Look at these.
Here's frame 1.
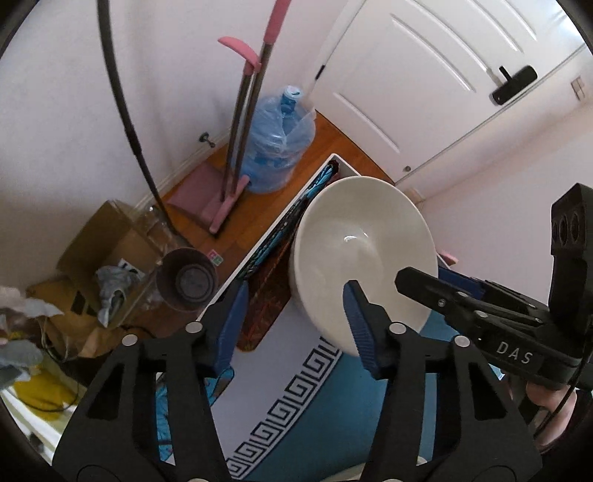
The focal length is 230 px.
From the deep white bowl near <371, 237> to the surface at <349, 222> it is 25 millimeters.
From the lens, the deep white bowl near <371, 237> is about 188 millimeters away.
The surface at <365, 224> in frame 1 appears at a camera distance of 184 millimeters.
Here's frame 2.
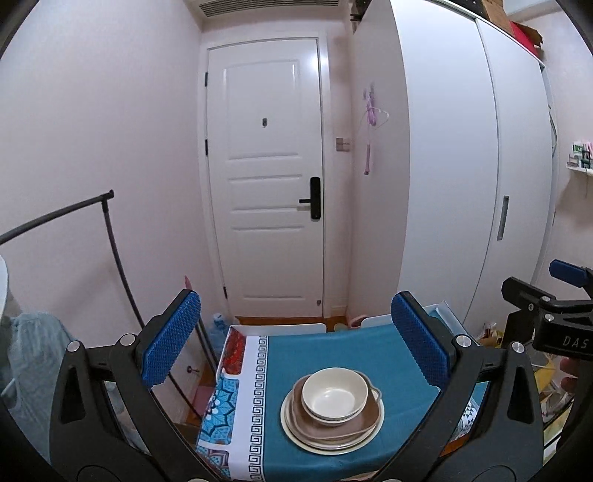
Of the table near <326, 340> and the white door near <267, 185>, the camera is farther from the white door.
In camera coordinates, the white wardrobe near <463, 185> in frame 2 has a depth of 578 millimeters.
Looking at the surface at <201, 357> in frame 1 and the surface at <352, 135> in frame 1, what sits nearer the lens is the surface at <201, 357> in frame 1.
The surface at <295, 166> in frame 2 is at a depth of 1456 millimeters.
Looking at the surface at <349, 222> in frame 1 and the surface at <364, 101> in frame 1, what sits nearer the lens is the surface at <349, 222> in frame 1.
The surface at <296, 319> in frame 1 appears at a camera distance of 162 millimeters.
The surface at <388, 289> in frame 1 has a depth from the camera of 180 millimeters.
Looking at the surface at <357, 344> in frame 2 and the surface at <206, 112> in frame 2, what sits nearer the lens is the surface at <357, 344> in frame 2.
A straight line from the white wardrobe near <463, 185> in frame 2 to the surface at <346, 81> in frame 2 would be 1108 millimeters long.
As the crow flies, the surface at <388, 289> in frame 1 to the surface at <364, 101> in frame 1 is 1206 millimeters.
